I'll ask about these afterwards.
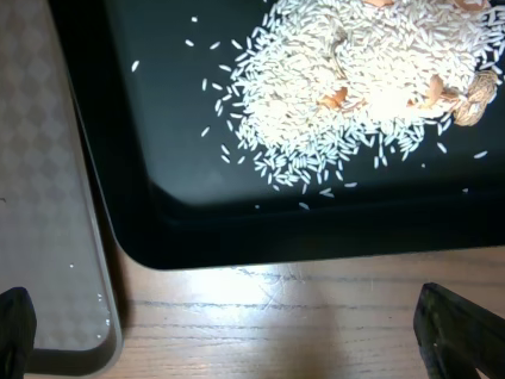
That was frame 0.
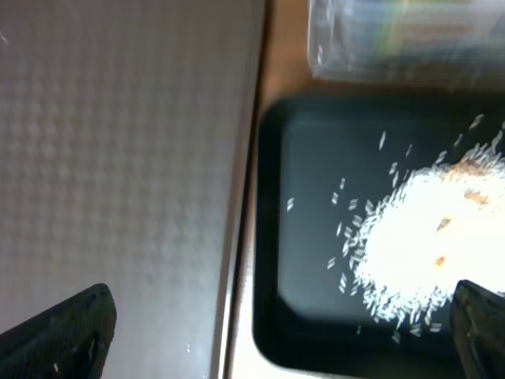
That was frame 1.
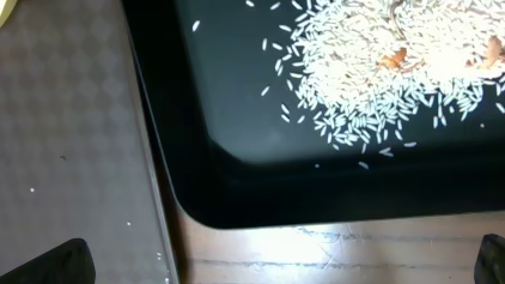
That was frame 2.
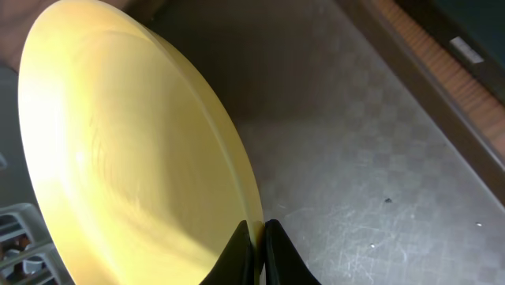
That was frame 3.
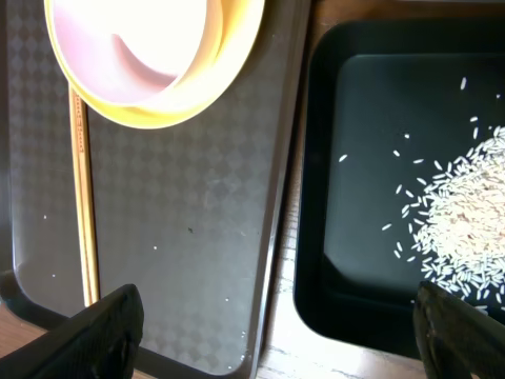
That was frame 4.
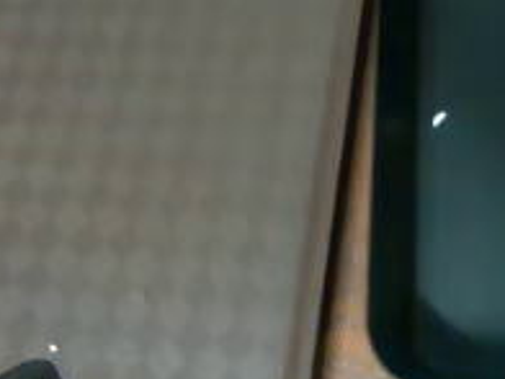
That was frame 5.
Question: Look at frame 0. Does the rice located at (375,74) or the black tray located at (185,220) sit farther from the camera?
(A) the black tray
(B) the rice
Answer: (A)

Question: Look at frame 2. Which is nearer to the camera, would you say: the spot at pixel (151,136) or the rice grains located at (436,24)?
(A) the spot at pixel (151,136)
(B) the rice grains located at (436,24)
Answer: (B)

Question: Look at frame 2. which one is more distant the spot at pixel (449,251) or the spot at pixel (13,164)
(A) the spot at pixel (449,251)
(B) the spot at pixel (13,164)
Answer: (B)

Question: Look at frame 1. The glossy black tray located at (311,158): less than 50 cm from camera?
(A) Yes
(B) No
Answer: (A)

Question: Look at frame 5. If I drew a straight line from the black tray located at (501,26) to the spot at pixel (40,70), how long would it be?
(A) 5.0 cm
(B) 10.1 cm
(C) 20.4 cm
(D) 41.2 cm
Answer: (C)

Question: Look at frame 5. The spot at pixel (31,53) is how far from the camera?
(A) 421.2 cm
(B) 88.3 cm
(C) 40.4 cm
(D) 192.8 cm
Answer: (C)

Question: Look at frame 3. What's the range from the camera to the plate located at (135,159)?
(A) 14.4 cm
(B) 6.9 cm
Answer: (A)

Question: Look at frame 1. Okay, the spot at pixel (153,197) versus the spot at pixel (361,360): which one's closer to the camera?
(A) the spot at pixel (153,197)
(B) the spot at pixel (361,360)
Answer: (B)

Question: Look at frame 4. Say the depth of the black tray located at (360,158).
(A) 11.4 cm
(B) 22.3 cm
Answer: (B)

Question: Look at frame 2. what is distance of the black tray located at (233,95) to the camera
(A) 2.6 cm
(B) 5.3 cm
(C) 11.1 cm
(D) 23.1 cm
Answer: (D)

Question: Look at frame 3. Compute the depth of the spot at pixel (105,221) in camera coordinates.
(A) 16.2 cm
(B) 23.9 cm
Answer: (A)

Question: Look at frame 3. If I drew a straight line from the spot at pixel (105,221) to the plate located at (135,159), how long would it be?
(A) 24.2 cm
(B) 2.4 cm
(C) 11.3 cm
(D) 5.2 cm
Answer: (D)

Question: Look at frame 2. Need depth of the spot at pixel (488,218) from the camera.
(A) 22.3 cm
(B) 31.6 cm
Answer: (A)

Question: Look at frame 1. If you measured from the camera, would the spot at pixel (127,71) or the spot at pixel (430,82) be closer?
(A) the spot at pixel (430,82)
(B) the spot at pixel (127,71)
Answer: (A)

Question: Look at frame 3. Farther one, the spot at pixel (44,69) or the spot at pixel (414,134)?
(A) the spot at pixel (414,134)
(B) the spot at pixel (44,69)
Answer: (A)

